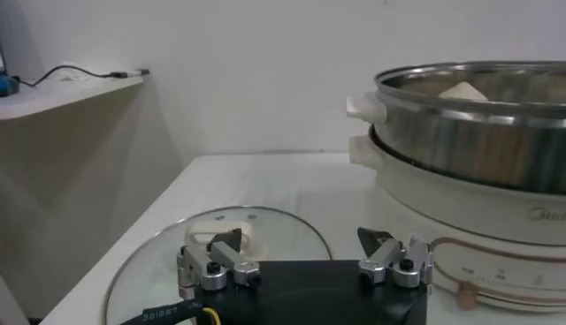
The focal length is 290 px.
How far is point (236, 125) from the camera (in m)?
0.720
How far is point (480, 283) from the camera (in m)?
0.295
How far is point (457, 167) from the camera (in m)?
0.266
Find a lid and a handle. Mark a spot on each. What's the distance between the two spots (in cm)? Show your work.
Lid: at (279, 238), depth ≈ 43.0 cm
Handle: at (366, 109), depth ≈ 33.9 cm
Difference in the image plane ≈ 20.3 cm
Depth difference = 43.0 − 33.9 = 9.1 cm
Straight-line distance = √(difference in the image plane² + depth difference²) = √(20.3² + 9.1²) = 22.2 cm
